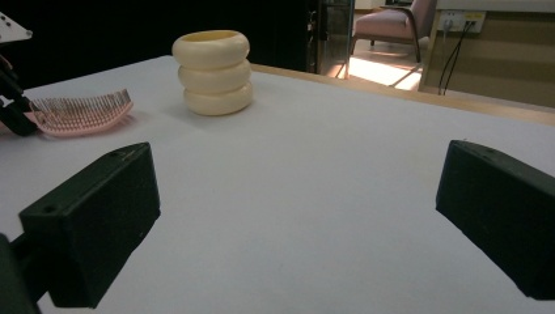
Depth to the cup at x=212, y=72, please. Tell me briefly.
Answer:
Looks like 368mm.
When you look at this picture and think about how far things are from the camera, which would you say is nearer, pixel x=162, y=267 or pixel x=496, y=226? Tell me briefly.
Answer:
Looks like pixel x=496, y=226.
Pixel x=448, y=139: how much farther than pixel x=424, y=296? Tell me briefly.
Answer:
My estimate is 149mm.
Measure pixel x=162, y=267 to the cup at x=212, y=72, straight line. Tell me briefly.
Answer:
About 255mm apart.
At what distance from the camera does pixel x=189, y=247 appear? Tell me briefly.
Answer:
Looks like 208mm.
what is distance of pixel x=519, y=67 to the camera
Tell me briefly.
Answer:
It's 1169mm away.
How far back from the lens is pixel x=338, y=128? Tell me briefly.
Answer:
Roughly 354mm.
